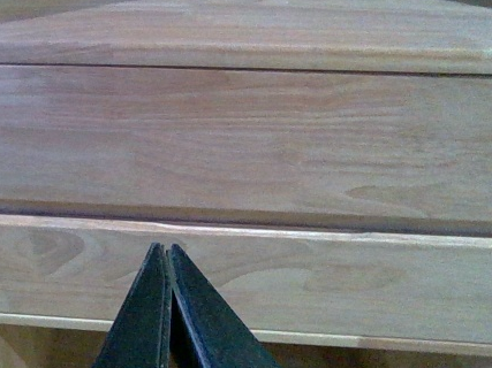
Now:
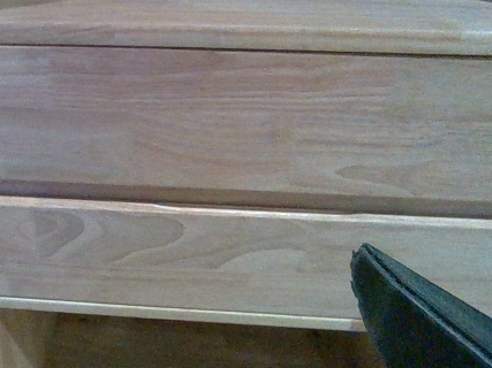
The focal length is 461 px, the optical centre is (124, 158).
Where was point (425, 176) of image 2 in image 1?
[439, 196]
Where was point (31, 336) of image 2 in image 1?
[32, 344]
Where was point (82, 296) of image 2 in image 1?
[83, 313]
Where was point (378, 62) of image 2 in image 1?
[392, 82]
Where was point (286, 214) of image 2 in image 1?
[293, 233]
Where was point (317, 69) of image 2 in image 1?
[327, 89]
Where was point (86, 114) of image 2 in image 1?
[85, 134]
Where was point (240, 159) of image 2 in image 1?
[245, 179]
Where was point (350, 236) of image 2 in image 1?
[360, 255]
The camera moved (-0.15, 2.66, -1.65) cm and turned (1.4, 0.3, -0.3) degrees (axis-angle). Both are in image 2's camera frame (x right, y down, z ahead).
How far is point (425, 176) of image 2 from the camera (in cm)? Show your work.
Match in image 1: (439, 196)
Lens distortion: small
Corrected for the turn = (439, 196) rotated by (-1.4, -0.3, 0.3) degrees = (436, 209)
Parallax in y = 209 - 176 = 33 px
Pixels from centre = 209 - 158 = 51 px
Depth = (focal length * move down - pixels from centre * move ahead) / parallax = (461 * 2.66 - 51 * (-1.65)) / 33 = (1226.26 - (-84.15)) / 33 = 1310.41 / 33 = 39.7 cm
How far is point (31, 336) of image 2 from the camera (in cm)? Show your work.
Match in image 1: (32, 344)
Lens distortion: small
Corrected for the turn = (32, 344) rotated by (-1.4, -0.3, 0.3) degrees = (28, 357)
Parallax in y = 357 - 336 = 21 px
Pixels from centre = 357 - 158 = 199 px
Depth = (focal length * move down - pixels from centre * move ahead) / parallax = (461 * 2.66 - 199 * (-1.65)) / 21 = (1226.26 - (-328.35)) / 21 = 1554.61 / 21 = 74.0 cm
